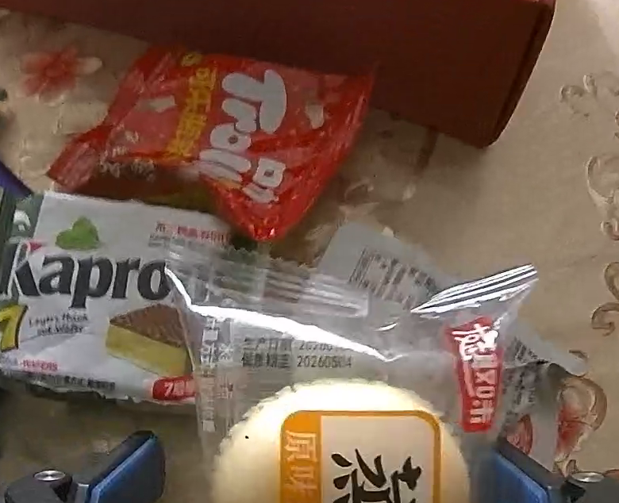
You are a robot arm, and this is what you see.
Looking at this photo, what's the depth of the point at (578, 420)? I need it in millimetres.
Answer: About 159mm.
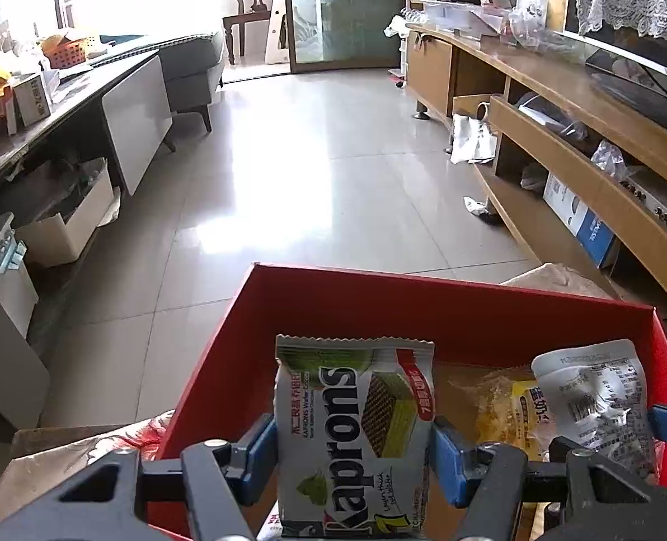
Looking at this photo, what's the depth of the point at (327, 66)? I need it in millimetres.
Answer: About 2334mm.
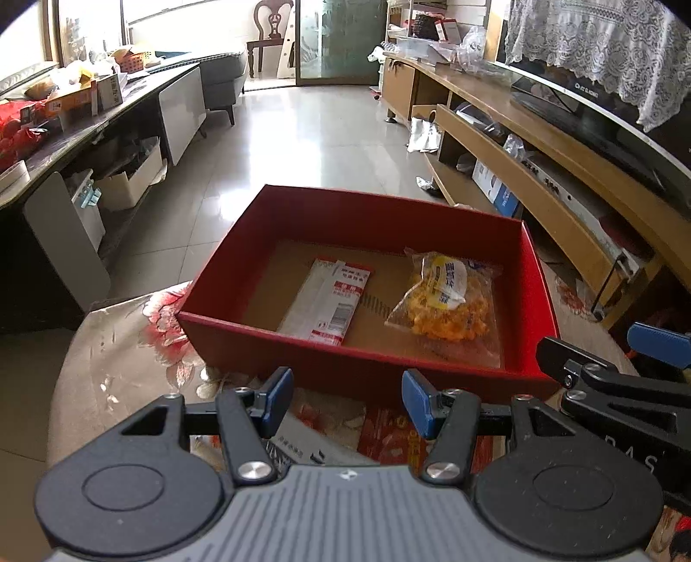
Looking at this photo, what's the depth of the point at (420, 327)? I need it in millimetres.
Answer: About 265mm.
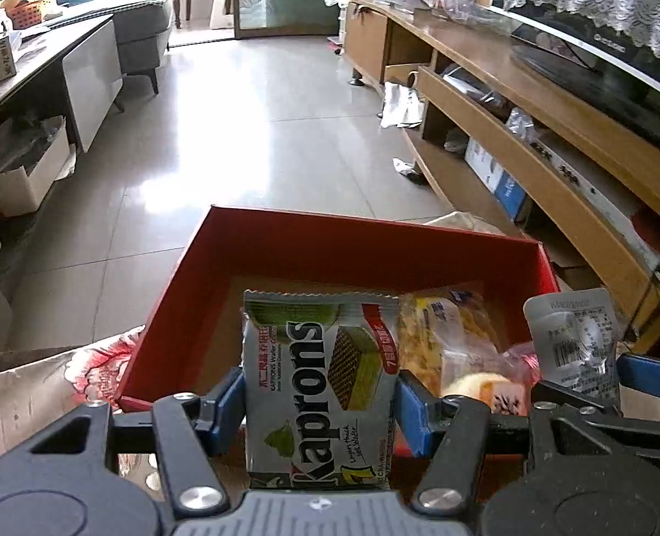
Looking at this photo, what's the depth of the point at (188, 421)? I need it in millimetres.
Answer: About 88mm.
